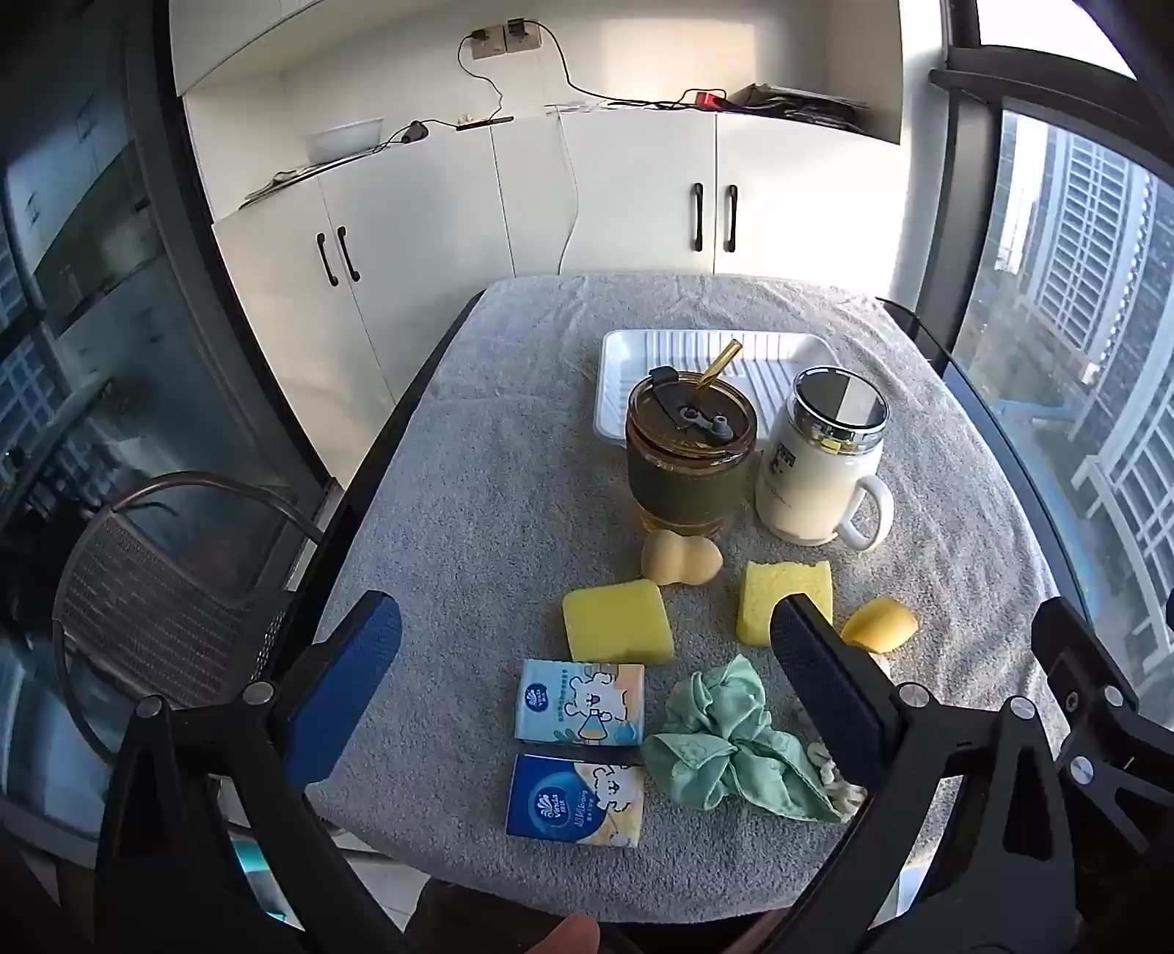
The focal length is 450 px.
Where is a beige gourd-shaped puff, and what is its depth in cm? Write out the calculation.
Position in the image: (670, 558)
Edges: (641, 558), (722, 558)
Size in pixels = 722 - 641 = 81 px
Actual size ~ 5.7 cm
Depth = focal length * actual size / size in pixels = 450 * 5.7 / 81 = 31.7 cm
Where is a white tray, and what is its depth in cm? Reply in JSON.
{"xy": [768, 362], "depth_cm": 50.0}
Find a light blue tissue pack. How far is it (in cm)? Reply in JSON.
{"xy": [569, 704], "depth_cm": 24.0}
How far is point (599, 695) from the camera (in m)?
0.242
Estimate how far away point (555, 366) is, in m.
0.527
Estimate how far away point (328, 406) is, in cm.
112.5
